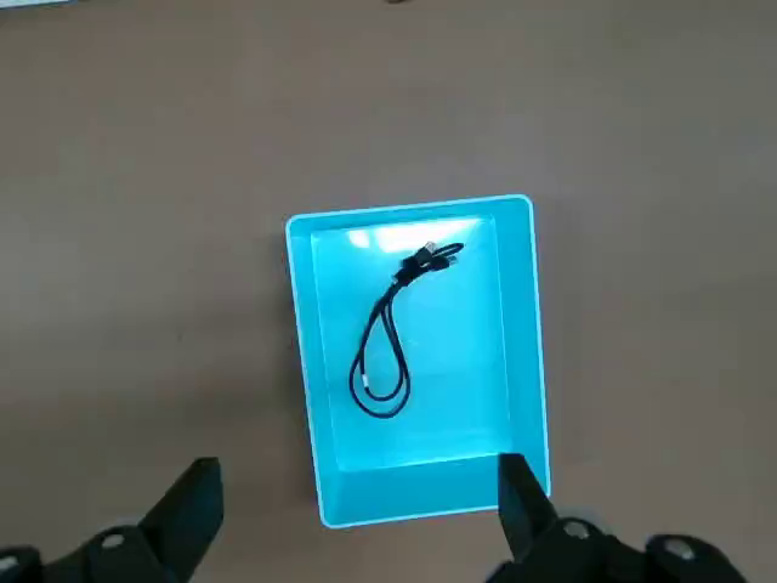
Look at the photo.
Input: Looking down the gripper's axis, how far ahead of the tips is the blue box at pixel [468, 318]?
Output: 41.3 cm
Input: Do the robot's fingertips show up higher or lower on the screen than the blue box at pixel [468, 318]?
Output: lower
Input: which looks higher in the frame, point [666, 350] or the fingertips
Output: point [666, 350]
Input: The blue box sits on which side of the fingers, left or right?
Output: right
